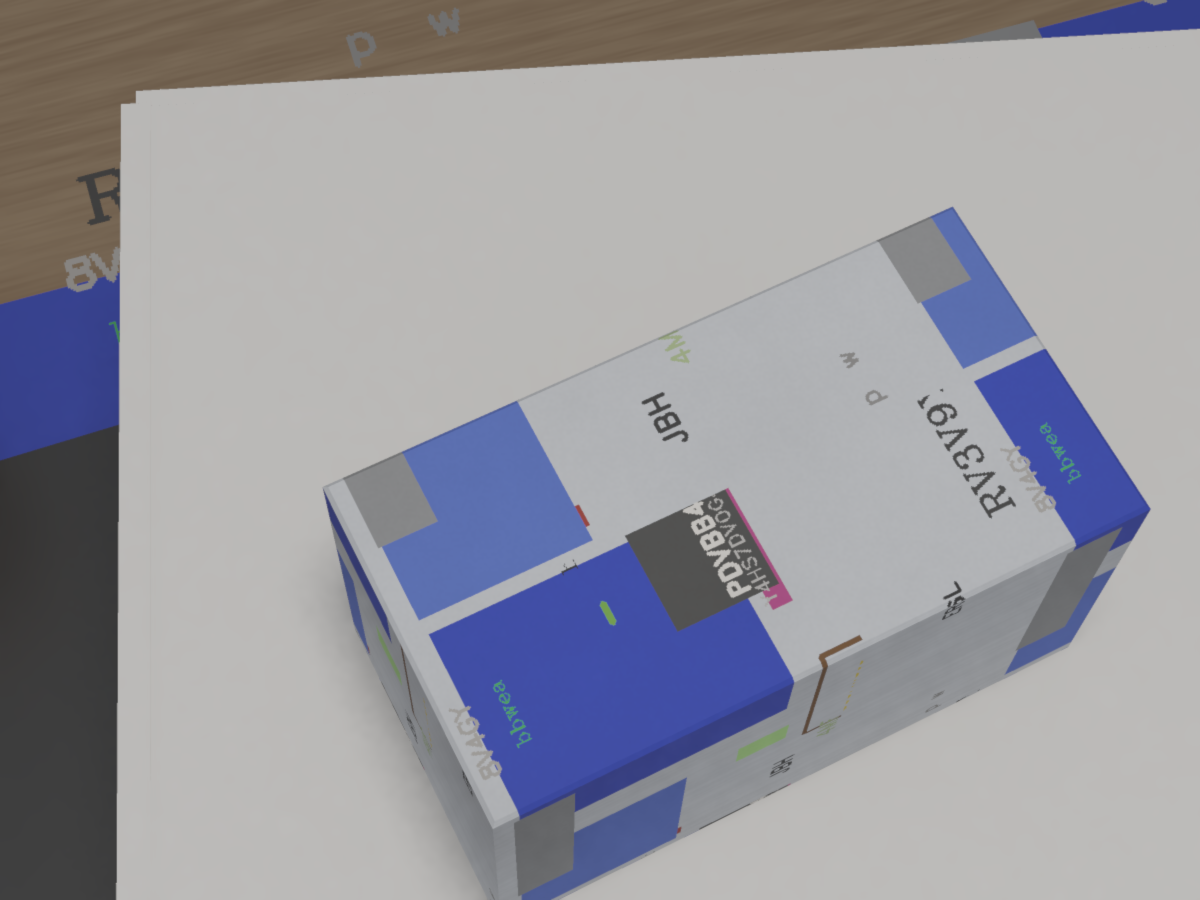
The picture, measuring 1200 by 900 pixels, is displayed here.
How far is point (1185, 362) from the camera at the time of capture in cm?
48.0

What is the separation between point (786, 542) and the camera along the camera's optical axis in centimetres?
38.5

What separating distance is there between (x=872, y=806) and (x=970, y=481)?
80 mm

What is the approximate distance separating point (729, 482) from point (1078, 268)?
13.5 cm

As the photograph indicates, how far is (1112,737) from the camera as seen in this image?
446mm

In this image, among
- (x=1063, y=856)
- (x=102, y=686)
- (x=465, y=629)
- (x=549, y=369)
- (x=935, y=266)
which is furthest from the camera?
(x=102, y=686)

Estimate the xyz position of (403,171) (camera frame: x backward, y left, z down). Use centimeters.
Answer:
(-49.6, 4.2, -6.0)

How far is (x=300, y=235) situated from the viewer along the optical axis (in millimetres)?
489

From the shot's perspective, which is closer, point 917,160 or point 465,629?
point 465,629

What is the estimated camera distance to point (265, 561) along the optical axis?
45.8 cm

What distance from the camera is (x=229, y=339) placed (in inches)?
18.83

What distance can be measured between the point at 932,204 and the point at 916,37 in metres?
0.240

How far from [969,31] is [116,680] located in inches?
12.93

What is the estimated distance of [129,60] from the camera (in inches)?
28.05

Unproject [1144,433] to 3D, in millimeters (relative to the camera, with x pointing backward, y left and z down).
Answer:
(-473, -112, -3)

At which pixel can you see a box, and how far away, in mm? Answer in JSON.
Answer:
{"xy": [729, 557], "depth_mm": 384}

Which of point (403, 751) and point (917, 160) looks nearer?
point (403, 751)

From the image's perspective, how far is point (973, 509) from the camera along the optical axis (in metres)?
0.388
